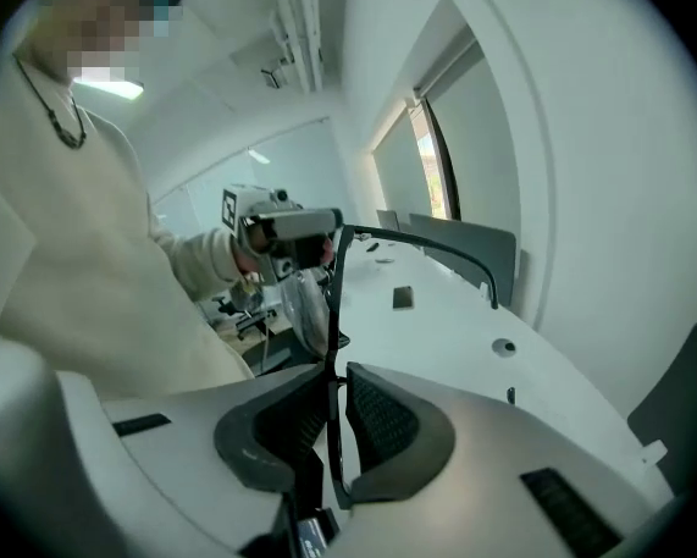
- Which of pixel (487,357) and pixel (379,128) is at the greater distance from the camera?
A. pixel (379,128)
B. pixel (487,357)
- A.
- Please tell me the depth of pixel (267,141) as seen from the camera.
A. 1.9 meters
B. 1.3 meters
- A.
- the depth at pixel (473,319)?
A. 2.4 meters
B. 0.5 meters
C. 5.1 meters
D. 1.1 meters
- B.
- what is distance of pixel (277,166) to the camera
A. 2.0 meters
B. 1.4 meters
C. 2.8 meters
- A.
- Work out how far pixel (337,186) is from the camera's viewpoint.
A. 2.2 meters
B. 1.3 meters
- A.
